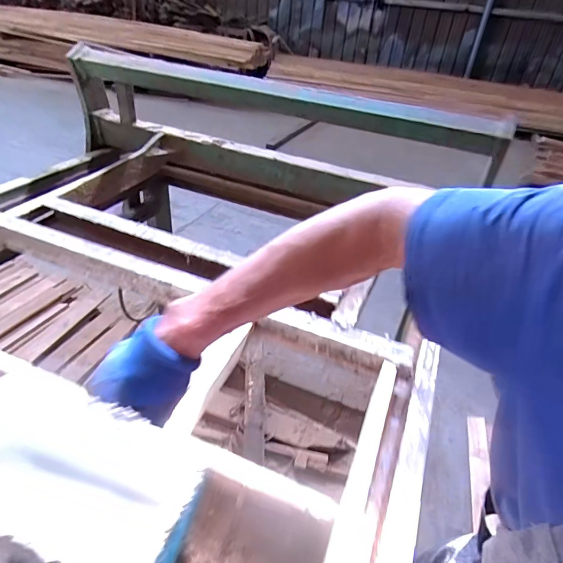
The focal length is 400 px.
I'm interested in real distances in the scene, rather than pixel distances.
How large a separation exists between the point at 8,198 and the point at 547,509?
1.221 metres

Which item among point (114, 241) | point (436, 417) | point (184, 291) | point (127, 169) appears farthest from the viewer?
point (436, 417)

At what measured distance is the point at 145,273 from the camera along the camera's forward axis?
726 mm

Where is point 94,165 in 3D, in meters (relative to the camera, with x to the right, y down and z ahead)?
(-0.596, -0.370, 1.299)

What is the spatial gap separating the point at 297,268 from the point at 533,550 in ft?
0.828

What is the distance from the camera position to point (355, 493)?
0.475m

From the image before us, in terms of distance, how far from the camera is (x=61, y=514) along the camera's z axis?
277 millimetres

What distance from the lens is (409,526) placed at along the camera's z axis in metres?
0.421

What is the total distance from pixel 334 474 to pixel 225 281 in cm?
123.6

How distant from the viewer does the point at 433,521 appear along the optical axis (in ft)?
4.071

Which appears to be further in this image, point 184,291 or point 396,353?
point 184,291

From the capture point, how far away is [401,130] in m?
0.925

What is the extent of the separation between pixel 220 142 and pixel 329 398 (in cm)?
109.1

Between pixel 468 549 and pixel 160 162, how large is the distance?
1.162 meters

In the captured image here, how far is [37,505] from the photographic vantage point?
0.279 meters

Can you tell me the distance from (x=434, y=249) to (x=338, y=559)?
345 mm

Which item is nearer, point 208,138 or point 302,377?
point 208,138

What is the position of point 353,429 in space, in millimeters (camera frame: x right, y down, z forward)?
(282, 580, 1549)

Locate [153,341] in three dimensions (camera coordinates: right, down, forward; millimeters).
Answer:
(-112, 53, 352)

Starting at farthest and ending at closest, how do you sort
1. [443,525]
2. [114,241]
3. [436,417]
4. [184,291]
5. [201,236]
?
[201,236] → [436,417] → [443,525] → [114,241] → [184,291]

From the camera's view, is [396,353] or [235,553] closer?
[396,353]

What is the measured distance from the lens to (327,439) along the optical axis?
56.87 inches

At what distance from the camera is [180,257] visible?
2.539ft
